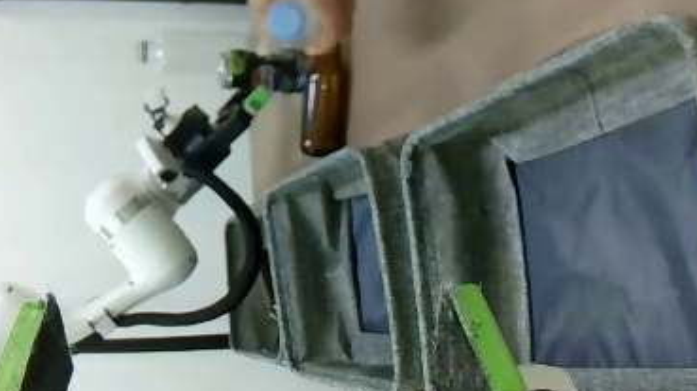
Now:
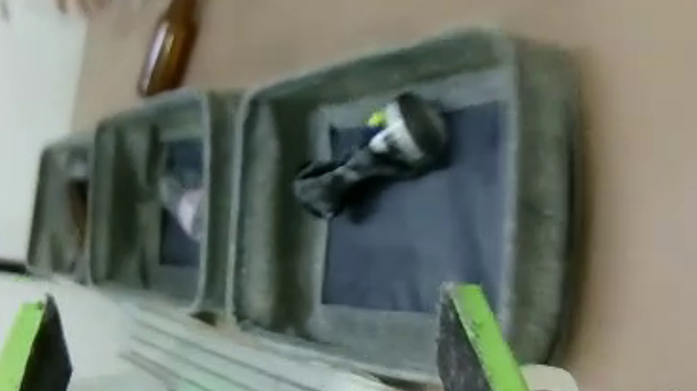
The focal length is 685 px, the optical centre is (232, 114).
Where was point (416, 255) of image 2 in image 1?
[627, 302]
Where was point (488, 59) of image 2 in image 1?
[670, 48]
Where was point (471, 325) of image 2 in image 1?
on the gripper
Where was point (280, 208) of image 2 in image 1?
[467, 267]
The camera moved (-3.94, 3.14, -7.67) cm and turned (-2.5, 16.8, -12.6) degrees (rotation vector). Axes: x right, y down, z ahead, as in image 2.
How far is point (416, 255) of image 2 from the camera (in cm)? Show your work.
Match in image 1: (627, 302)
Lens distortion: too large to triangulate
Estimated depth ~ 50.6 cm
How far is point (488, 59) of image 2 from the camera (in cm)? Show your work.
Match in image 1: (670, 48)
Lens distortion: too large to triangulate
Estimated depth ~ 45.9 cm
